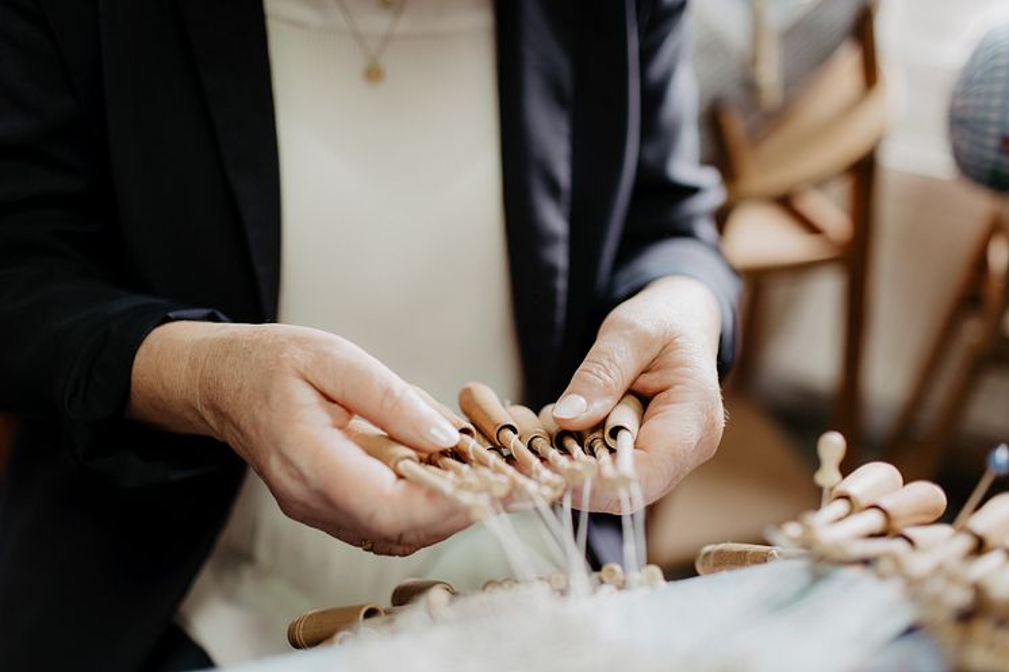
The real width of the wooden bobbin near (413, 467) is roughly 1.3 centimetres.
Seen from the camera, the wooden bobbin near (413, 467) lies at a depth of 70.3 centimetres.
